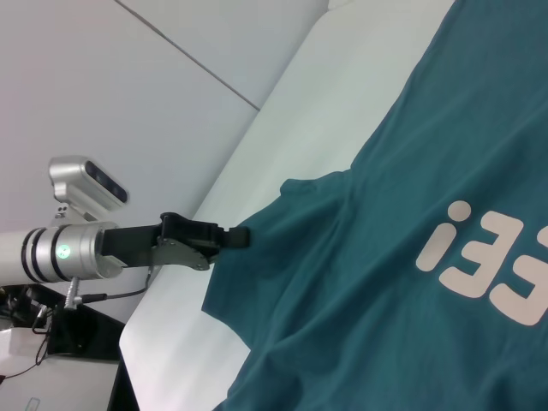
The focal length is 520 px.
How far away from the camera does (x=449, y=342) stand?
29.3 centimetres

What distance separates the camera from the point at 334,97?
24.31 inches

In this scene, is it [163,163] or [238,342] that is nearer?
[238,342]

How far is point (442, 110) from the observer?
0.407 metres

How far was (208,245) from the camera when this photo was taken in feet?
1.521

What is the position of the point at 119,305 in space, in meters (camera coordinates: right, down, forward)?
(-0.247, 0.151, 0.808)

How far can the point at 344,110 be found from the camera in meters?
0.577

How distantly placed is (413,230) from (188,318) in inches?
13.92

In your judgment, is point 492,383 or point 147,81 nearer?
point 492,383

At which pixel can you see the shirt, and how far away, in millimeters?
(385, 283), 352 millimeters

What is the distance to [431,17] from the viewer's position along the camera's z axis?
0.526 metres

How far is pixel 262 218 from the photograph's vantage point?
52.1cm

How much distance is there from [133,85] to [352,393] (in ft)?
1.888

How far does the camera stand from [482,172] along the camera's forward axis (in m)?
0.326

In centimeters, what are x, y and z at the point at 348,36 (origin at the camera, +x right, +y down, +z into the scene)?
(9.2, -22.5, 68.3)

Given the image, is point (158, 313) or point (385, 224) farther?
point (158, 313)

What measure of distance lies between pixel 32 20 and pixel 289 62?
0.370 m

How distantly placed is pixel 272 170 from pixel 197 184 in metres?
0.203
